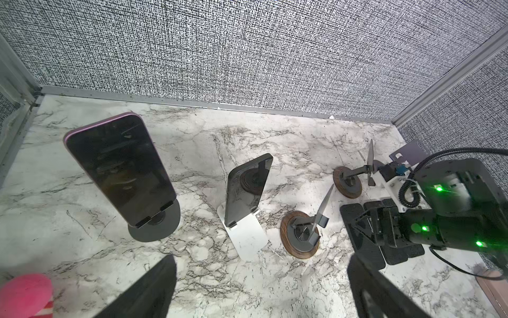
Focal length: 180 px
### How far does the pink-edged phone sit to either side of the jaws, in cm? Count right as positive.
-16.6

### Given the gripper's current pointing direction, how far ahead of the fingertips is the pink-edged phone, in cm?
12.7

